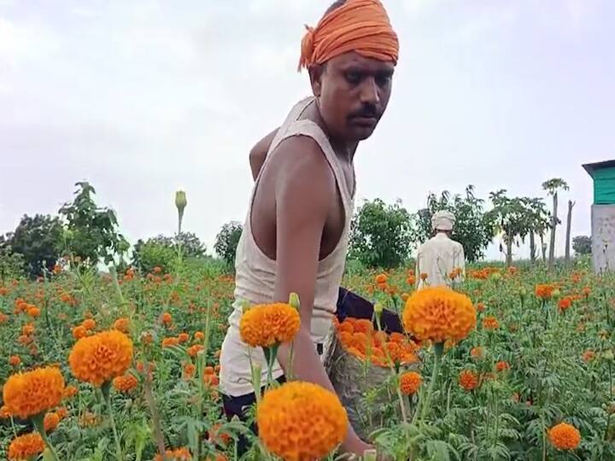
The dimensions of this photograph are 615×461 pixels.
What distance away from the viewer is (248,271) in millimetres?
1647

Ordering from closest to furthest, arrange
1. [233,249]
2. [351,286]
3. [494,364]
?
[494,364]
[351,286]
[233,249]

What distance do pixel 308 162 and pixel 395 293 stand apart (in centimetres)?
123

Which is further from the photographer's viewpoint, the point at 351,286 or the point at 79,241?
the point at 351,286

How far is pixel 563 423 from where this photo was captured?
176cm

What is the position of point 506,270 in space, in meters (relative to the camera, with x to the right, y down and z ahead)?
(1.28, 0.25, 4.81)

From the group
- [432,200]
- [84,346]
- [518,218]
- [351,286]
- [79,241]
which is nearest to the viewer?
[84,346]

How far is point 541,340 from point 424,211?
19613mm

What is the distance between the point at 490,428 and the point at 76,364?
1101 millimetres

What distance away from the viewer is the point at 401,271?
10.0 metres

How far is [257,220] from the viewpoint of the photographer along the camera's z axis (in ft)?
5.19

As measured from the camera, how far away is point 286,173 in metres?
1.44

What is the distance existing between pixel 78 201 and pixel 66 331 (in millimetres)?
1708

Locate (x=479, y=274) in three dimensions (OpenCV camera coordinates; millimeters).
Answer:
(776, 198, 3389)

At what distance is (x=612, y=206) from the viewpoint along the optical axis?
1491 cm

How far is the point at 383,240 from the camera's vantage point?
1853 cm

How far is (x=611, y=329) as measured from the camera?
2.74m

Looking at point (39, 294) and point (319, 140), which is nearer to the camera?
point (319, 140)

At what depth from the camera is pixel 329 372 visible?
150cm

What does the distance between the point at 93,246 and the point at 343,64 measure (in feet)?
6.63

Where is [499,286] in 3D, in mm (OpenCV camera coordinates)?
(802, 234, 3141)

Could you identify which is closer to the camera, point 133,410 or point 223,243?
point 133,410

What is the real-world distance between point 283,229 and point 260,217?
20cm
